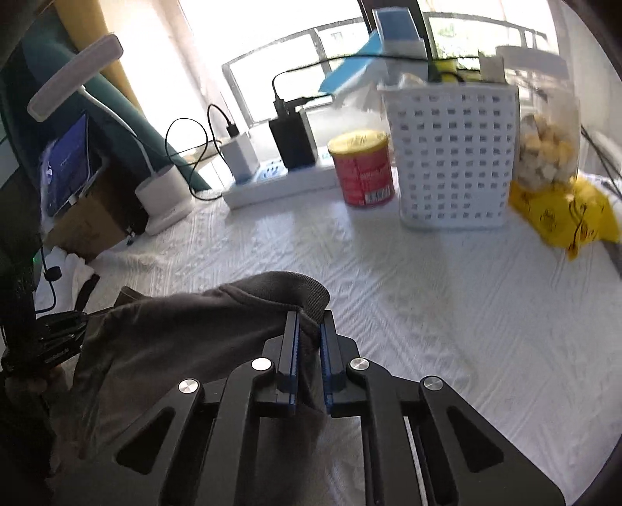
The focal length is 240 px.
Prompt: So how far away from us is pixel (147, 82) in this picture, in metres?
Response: 1.05 m

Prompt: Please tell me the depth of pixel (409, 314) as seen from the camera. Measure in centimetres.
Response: 14 cm

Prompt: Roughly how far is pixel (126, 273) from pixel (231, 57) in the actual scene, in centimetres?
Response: 187 cm

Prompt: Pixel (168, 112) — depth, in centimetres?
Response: 129 cm

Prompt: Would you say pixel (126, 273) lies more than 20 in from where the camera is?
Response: nope

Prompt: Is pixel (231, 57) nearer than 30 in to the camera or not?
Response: nope

